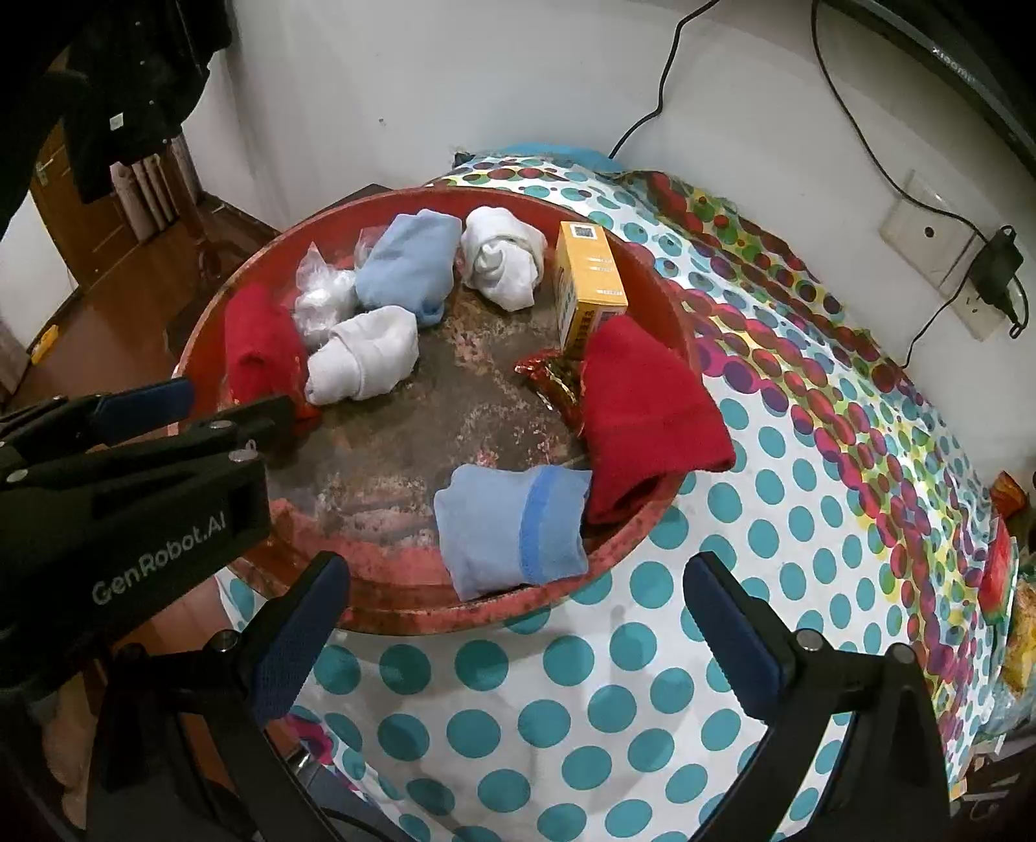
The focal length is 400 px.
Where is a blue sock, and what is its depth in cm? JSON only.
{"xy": [509, 527], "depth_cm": 14.5}
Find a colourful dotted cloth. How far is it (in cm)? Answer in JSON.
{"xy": [588, 717], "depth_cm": 15.1}
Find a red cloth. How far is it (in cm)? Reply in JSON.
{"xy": [653, 419], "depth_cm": 16.1}
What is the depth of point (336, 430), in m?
0.213
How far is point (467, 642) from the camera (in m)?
0.167
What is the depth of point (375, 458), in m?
0.207
